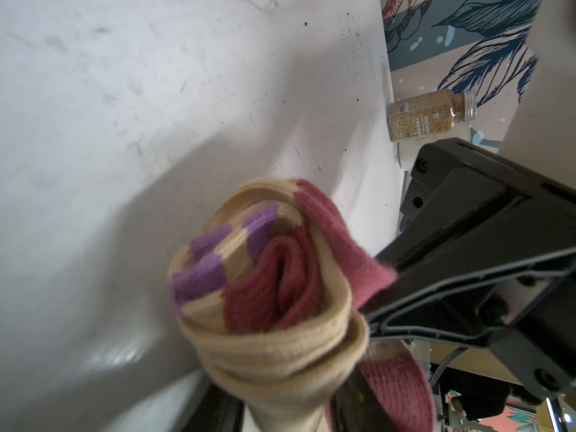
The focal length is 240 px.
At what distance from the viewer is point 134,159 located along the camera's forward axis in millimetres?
62

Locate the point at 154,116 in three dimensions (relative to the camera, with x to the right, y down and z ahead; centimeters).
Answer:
(-3.7, -2.6, 6.6)

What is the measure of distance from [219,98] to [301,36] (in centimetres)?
9.2

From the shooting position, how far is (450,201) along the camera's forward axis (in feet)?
0.313

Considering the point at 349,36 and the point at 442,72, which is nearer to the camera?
the point at 349,36

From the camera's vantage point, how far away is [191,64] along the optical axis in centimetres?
7.6

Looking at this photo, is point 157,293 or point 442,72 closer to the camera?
point 157,293

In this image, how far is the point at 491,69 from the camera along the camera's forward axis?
1.379 ft

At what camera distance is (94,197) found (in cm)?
5.5

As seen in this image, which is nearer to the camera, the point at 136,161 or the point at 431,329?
the point at 136,161

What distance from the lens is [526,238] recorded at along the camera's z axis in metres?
0.079

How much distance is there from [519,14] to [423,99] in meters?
0.202

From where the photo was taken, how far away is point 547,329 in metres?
0.099

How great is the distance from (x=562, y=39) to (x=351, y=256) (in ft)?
0.285

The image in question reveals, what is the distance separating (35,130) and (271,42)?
0.334 ft

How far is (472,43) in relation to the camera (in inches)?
16.21

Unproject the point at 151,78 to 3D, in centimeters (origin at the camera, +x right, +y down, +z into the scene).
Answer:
(-3.7, -3.5, 6.6)
